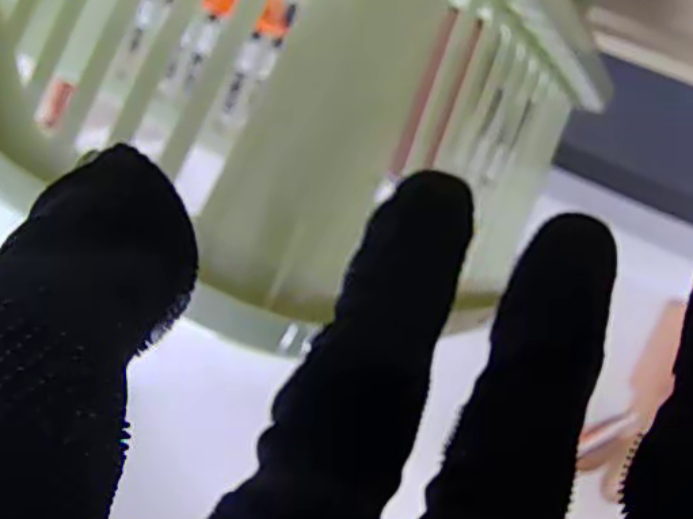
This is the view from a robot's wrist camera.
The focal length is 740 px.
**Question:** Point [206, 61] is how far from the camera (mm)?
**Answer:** 223

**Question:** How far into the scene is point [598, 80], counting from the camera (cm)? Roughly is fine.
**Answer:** 36

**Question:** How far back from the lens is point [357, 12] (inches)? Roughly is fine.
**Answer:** 8

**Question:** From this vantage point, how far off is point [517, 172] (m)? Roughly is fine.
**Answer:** 0.36

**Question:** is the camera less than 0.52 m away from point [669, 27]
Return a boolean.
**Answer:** True

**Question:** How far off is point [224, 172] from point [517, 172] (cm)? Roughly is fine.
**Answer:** 19

